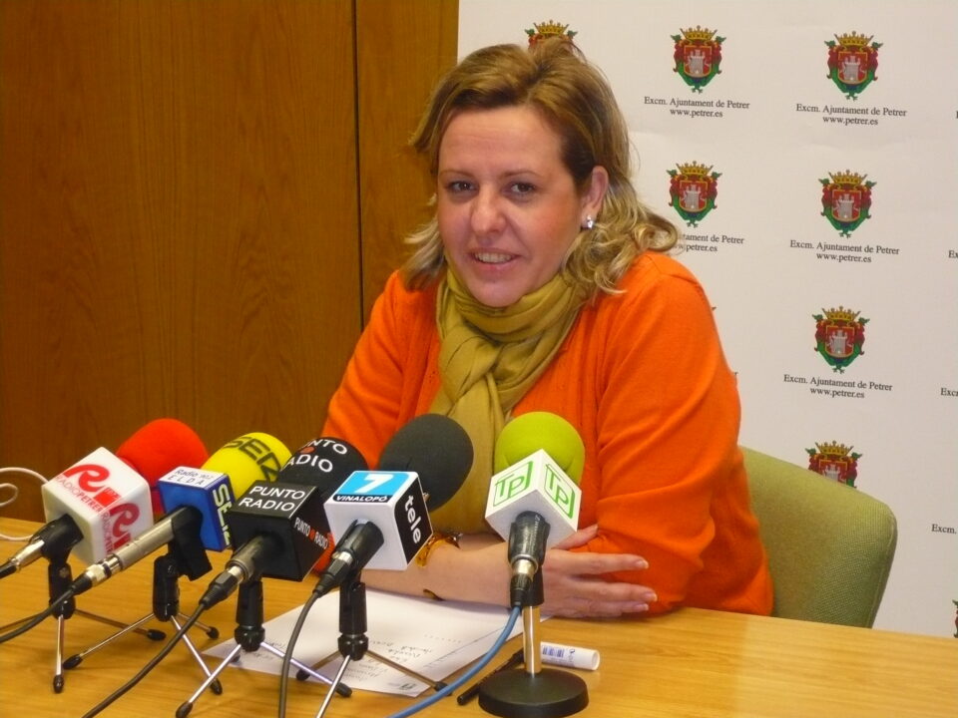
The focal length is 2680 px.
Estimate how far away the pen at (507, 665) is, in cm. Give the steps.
Edges: (458, 704), (523, 654)
Physical span across the view: about 7.1 cm
Span in pixels = sqrt((523 - 458)^2 + (704 - 654)^2) = 82 px
Depth = focal length * physical span / span in pixels = 2680 * 7.1 / 82 = 232.0 cm
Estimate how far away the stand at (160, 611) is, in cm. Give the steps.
Edges: (63, 666), (208, 666)
Physical span across the view: about 12.6 cm
Span in pixels = 208 - 63 = 145 px
Depth = focal length * physical span / span in pixels = 2680 * 12.6 / 145 = 232.9 cm
